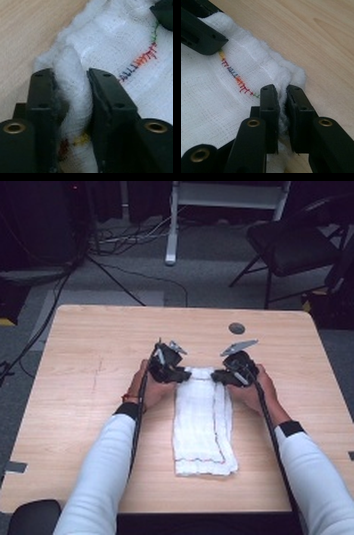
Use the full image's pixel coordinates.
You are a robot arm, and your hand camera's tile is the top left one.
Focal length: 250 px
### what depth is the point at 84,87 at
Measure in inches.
Roughly 3.7 in.

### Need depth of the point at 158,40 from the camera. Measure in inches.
Roughly 4.9 in.

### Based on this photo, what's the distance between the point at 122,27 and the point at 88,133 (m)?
Roughly 0.056 m.

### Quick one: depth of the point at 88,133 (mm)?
Roughly 94 mm.

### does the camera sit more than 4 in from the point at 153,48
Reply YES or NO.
YES.

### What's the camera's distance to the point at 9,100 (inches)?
Roughly 4.3 in.

